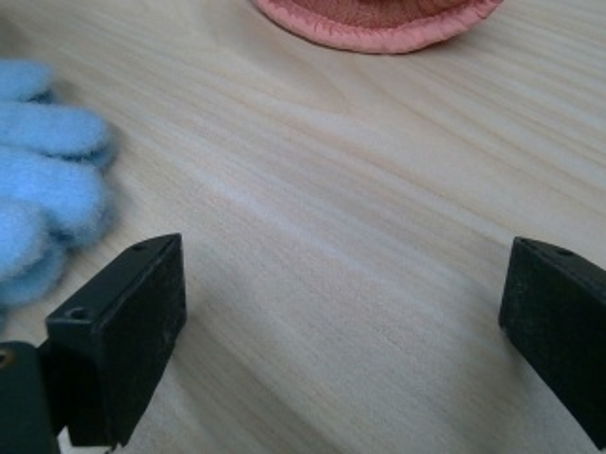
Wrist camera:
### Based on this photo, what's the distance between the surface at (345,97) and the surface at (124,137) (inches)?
3 inches

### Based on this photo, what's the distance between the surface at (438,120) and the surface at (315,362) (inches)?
3 inches

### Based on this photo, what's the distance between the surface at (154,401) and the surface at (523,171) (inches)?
5 inches

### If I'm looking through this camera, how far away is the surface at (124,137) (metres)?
0.13 metres

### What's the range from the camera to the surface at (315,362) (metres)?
0.10 metres

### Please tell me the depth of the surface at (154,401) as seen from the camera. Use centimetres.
9 centimetres

